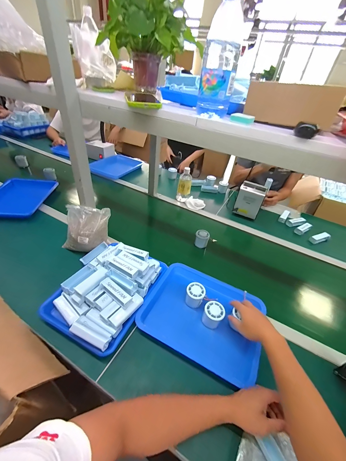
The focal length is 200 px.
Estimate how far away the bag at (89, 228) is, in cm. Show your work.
Opposite edges: (62, 247), (109, 209)
Actual size: about 22.1 cm
Size in the image = sqrt((109 - 62)^2 + (247 - 209)^2) = 60 px
Depth = focal length * actual size / size in the image = 200 * 22.1 / 60 = 73.7 cm
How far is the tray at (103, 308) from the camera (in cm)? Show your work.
Opposite edges: (133, 247), (71, 338)
Actual size: about 33.9 cm
Size in the image = sqrt((133 - 71)^2 + (338 - 247)^2) = 110 px
Depth = focal length * actual size / size in the image = 200 * 33.9 / 110 = 61.6 cm
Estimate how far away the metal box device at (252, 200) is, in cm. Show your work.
Opposite edges: (256, 184), (243, 217)
Actual size: about 18.8 cm
Size in the image = sqrt((256 - 243)^2 + (217 - 184)^2) = 35 px
Depth = focal length * actual size / size in the image = 200 * 18.8 / 35 = 107.4 cm
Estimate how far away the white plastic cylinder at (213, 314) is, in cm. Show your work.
Opposite edges: (213, 300), (213, 329)
Actual size: about 8.4 cm
Size in the image = 329 - 300 = 29 px
Depth = focal length * actual size / size in the image = 200 * 8.4 / 29 = 57.9 cm
